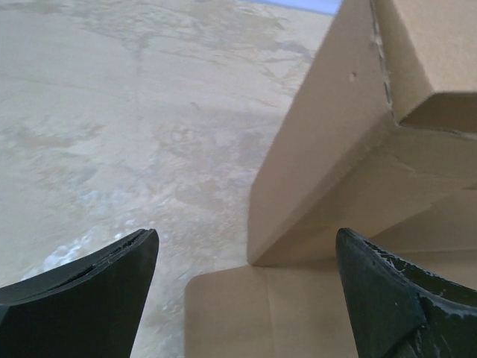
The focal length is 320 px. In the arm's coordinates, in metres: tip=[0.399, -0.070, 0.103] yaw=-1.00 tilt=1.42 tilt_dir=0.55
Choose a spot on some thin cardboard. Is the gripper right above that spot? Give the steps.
Thin cardboard: pixel (267, 312)
Spot straight below the gripper: (226, 288)
Offset right in the picture: about 0.029 m
Offset up in the picture: about -0.015 m
Picture right, in the arm's axes = (cos(yaw), sin(yaw)) = (cos(-1.00), sin(-1.00)) = (0.540, -0.841)
Picture up, in the arm's axes = (-sin(yaw), cos(yaw)) = (0.841, 0.540)
Move = offset right * picture right + offset up * picture up = 0.029 * (0.540, -0.841) + (-0.015) * (0.841, 0.540) = (0.003, -0.032) m
New position = tip + move = (0.399, -0.070) + (0.003, -0.032) = (0.402, -0.102) m
Distance to move = sqrt(0.003^2 + (-0.032)^2) = 0.032 m
Lined up (within 0.02 m)? 0.032 >= 0.02, so no
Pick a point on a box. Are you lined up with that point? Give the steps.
Box: pixel (420, 156)
Spot straight below the gripper: (226, 288)
Offset right in the picture: about 0.044 m
Offset up in the picture: about -0.002 m
Picture right, in the arm's axes = (cos(yaw), sin(yaw)) = (cos(-1.00), sin(-1.00)) = (0.540, -0.841)
Picture up, in the arm's axes = (-sin(yaw), cos(yaw)) = (0.841, 0.540)
Move = offset right * picture right + offset up * picture up = 0.044 * (0.540, -0.841) + (-0.002) * (0.841, 0.540) = (0.022, -0.038) m
New position = tip + move = (0.399, -0.070) + (0.022, -0.038) = (0.421, -0.108) m
Distance to move = sqrt(0.022^2 + (-0.038)^2) = 0.044 m
Lined up (within 0.02 m)? 0.044 >= 0.02, so no
